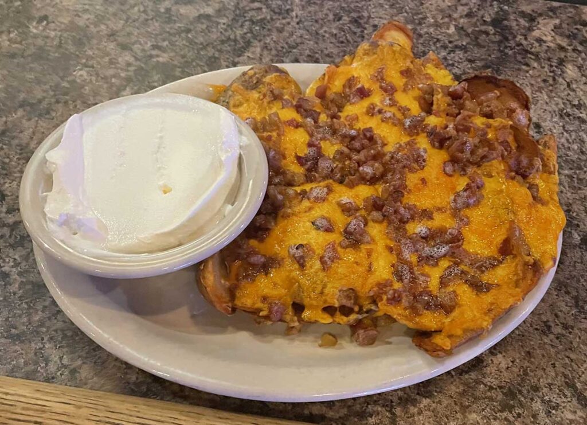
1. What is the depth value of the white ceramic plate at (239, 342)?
approx. 40 cm
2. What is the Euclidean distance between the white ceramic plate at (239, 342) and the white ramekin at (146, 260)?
approx. 7 cm
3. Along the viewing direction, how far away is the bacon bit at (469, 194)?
approx. 40 cm
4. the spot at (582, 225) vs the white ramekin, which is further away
the spot at (582, 225)
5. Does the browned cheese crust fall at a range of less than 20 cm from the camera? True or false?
false
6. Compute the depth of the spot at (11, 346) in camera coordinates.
approx. 42 cm
